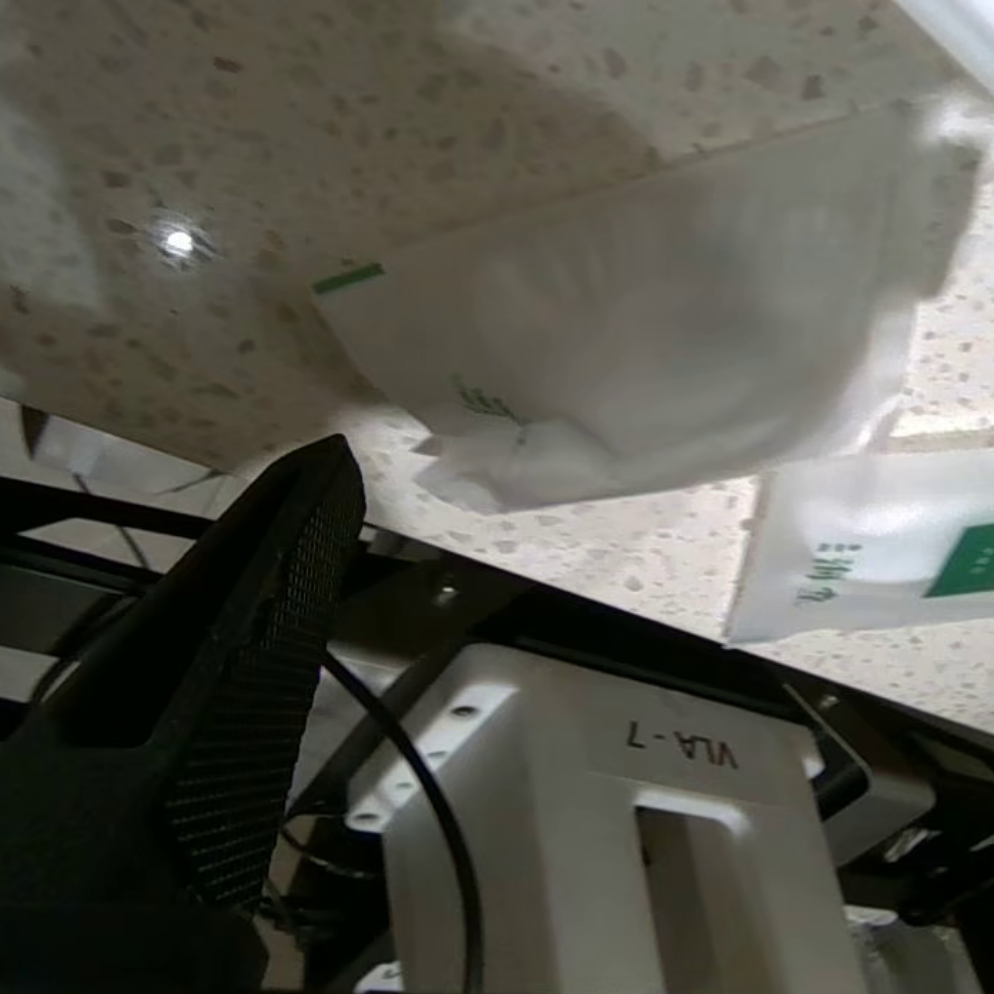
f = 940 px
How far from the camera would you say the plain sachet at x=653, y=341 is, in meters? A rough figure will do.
0.16m.
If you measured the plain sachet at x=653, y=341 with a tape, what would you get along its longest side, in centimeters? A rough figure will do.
10cm.
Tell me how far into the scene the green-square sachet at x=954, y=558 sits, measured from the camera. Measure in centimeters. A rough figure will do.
21cm.
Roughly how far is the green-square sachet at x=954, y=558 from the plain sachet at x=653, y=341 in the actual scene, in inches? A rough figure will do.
4in.
